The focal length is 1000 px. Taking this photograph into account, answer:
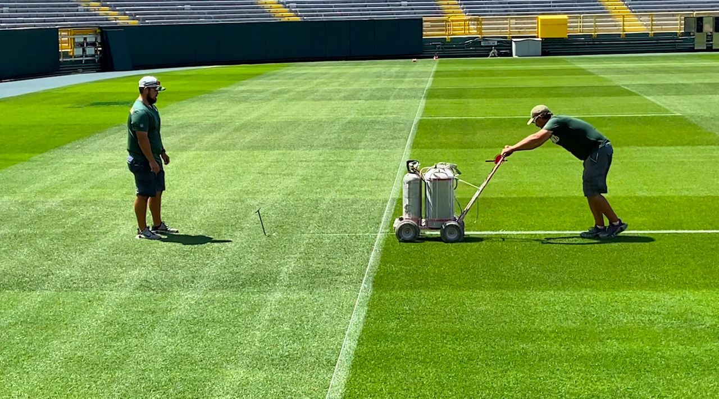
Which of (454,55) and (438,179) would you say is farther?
(454,55)

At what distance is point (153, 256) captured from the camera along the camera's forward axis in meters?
10.1

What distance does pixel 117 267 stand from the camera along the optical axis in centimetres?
960

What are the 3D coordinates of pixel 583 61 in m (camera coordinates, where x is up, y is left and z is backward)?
(5.92, -9.64, -42.78)

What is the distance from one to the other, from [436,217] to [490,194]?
2933 mm

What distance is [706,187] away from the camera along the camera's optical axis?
13.2m

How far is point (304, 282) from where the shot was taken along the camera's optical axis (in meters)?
8.93

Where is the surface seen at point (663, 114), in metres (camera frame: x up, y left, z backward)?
(1.82, -6.55, -21.44)

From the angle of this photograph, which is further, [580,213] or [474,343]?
[580,213]

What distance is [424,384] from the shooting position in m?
6.45

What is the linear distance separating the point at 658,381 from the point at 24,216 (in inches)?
332

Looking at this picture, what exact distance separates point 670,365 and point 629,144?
444 inches

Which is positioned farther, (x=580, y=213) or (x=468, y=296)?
(x=580, y=213)

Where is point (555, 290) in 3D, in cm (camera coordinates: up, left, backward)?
(-77, -168, -850)

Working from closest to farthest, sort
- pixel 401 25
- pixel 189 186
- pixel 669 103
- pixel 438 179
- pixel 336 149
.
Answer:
pixel 438 179 → pixel 189 186 → pixel 336 149 → pixel 669 103 → pixel 401 25

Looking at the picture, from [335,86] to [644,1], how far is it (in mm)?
33391

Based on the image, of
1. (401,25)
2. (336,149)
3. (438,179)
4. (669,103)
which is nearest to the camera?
(438,179)

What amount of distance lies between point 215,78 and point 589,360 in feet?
102

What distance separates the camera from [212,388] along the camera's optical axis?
643 centimetres

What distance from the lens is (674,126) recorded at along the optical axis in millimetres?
19641

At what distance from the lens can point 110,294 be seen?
8672 millimetres

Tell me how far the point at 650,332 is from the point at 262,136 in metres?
12.8

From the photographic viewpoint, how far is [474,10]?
188 ft
